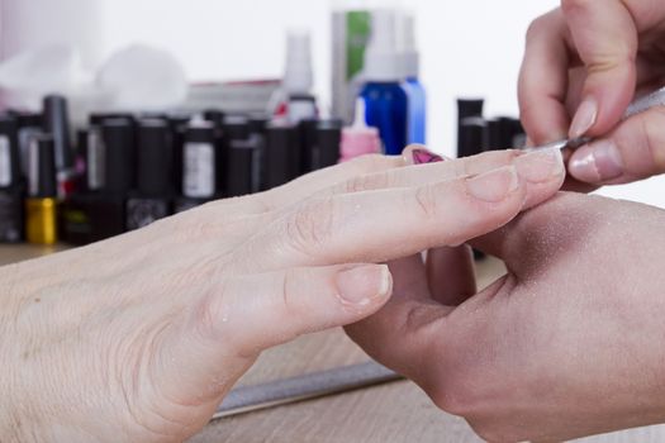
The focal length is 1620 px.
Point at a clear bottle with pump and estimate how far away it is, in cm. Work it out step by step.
Location: (385, 84)
Edge pixels: (380, 9), (390, 155)
Size in the image = sqrt((390 - 380)^2 + (155 - 9)^2) = 146 px
Actual size: about 10.7 cm
Distance from the camera = focal length * actual size / size in the image = 1620 * 10.7 / 146 = 118.7 cm
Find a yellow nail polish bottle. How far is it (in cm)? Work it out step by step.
Location: (42, 193)
Edge pixels: (41, 243), (42, 136)
Size in the image = sqrt((42 - 41)^2 + (243 - 136)^2) = 107 px
Actual size: about 7.7 cm
Distance from the camera = focal length * actual size / size in the image = 1620 * 7.7 / 107 = 116.6 cm
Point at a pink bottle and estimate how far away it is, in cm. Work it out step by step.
Location: (360, 137)
Edge pixels: (355, 157), (364, 101)
Size in the image = sqrt((364 - 355)^2 + (157 - 101)^2) = 57 px
Actual size: about 3.9 cm
Distance from the camera = focal length * actual size / size in the image = 1620 * 3.9 / 57 = 110.8 cm
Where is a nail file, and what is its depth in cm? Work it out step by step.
Location: (304, 387)
Edge pixels: (218, 408), (397, 374)
Size in the image = sqrt((397 - 218)^2 + (408 - 374)^2) = 182 px
Actual size: about 9.3 cm
Distance from the camera = focal length * actual size / size in the image = 1620 * 9.3 / 182 = 82.8 cm
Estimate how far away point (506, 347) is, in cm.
70.9
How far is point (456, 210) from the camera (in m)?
0.702
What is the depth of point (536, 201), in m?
0.739
